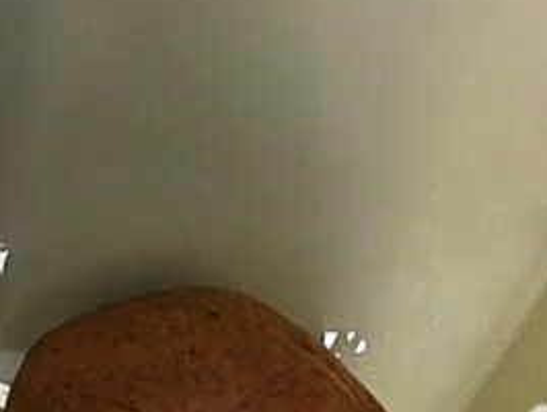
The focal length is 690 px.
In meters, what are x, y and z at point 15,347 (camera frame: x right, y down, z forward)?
(-0.044, 0.025, 0.114)

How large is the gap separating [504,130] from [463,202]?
0.01m

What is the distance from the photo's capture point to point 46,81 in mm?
97

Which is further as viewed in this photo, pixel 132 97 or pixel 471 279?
pixel 471 279

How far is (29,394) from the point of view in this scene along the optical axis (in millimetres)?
97

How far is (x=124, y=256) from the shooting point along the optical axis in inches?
4.42

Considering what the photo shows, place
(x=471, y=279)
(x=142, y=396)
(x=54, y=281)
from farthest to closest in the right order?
(x=471, y=279)
(x=54, y=281)
(x=142, y=396)

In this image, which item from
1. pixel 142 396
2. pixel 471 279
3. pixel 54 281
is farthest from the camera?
pixel 471 279

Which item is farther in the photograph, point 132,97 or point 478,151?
point 478,151

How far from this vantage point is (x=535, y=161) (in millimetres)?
129

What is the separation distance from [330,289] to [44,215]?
5.3 cm

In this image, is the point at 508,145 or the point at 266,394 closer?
the point at 266,394

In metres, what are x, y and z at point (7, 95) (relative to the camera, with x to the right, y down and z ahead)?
(-0.039, -0.016, 0.096)

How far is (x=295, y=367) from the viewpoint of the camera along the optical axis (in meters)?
0.10

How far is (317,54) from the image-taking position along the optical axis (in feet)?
0.35

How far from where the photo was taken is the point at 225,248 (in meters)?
0.12

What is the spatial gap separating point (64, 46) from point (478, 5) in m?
0.07

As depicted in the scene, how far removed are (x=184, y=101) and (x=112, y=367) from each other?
4.1 centimetres

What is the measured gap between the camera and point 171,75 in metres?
0.10

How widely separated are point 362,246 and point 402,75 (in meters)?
0.03

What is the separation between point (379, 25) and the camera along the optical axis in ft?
0.36

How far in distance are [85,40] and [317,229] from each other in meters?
0.05

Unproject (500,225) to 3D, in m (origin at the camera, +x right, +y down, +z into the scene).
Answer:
(0.045, 0.004, 0.132)
